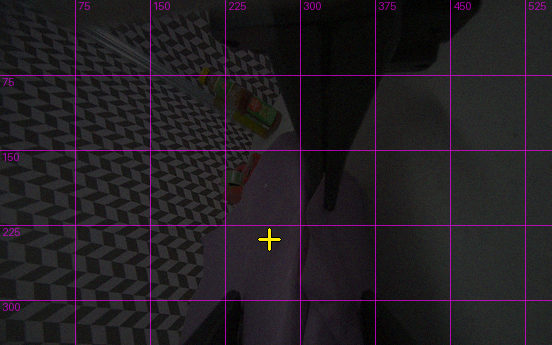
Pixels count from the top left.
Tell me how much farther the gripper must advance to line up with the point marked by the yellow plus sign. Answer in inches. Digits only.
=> 0.5
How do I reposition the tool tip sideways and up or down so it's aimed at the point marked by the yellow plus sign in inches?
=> left 0.4, then up 0.8
